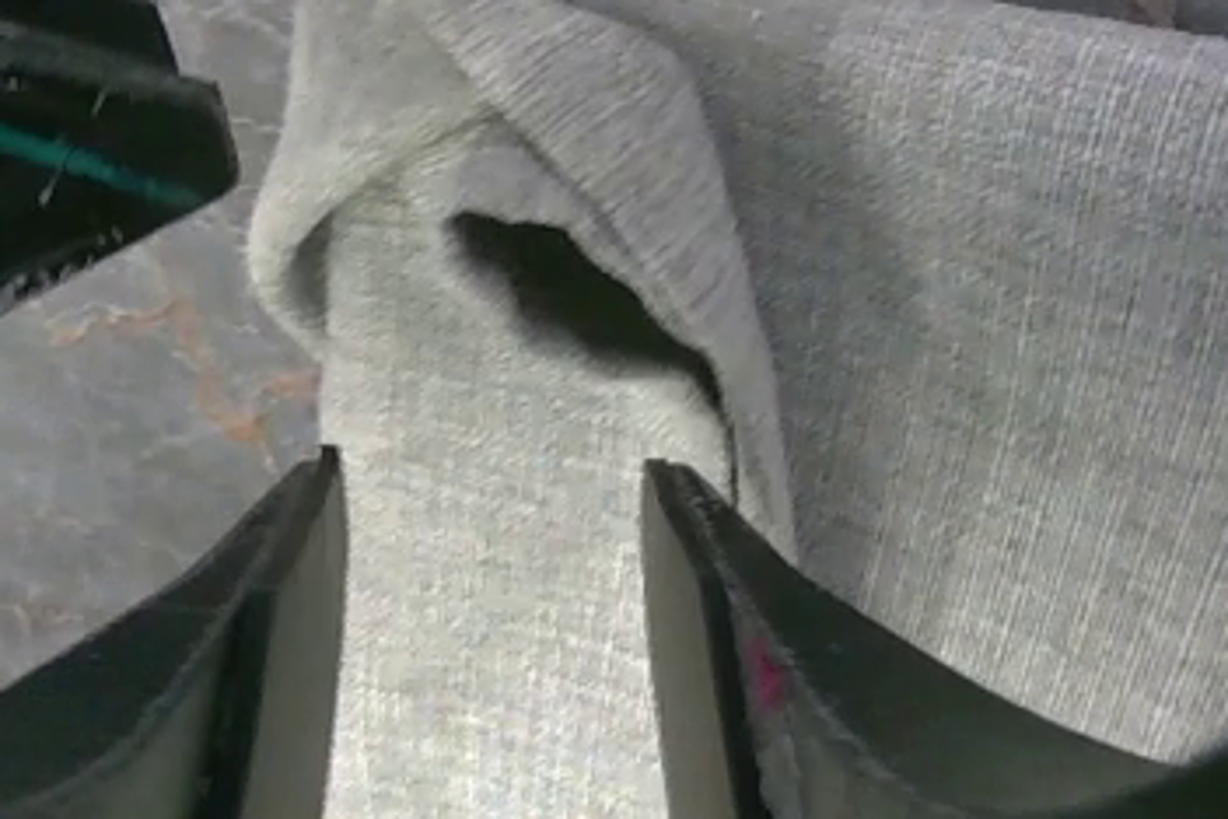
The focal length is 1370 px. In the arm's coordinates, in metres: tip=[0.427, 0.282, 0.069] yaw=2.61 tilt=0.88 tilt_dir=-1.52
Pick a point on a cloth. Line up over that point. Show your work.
Cloth: pixel (1173, 372)
Where the gripper would land: (644, 428)
Offset right in the image ≈ 0.061 m
Offset up in the image ≈ 0.013 m
Image right, in the arm's axes = (cos(yaw), sin(yaw)) = (cos(2.61), sin(2.61)) = (-0.862, 0.507)
Image up, in the arm's axes = (-sin(yaw), cos(yaw)) = (-0.507, -0.862)
Move = offset right × image right + offset up × image up = 0.061 × (-0.862, 0.507) + 0.013 × (-0.507, -0.862) = (-0.059, 0.020) m
Goal = tip + move = (0.427, 0.282) + (-0.059, 0.020) = (0.368, 0.302) m
Length of the move = √((-0.059)² + 0.020²) = 0.062 m
Lined up already (within 0.02 m)? 0.062 ≥ 0.02, so no
